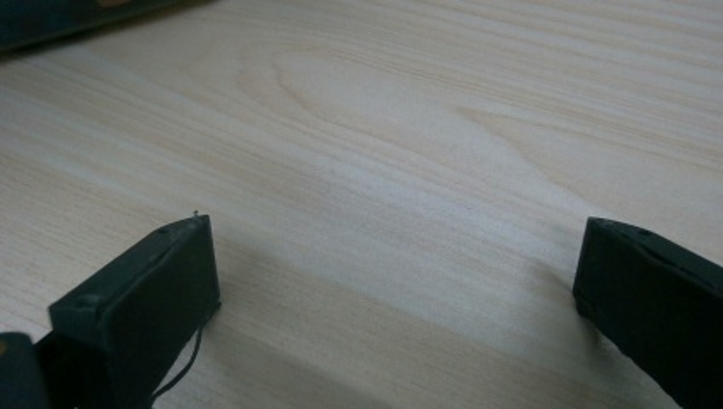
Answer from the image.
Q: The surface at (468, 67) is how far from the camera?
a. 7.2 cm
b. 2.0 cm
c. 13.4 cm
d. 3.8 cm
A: c
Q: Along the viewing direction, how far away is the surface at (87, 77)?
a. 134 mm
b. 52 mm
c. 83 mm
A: a
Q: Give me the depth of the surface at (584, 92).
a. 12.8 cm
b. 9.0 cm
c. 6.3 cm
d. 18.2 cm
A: a
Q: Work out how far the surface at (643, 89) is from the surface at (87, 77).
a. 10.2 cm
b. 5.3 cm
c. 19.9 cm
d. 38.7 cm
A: c
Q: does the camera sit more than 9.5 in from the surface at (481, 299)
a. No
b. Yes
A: a
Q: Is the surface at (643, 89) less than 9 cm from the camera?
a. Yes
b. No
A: b
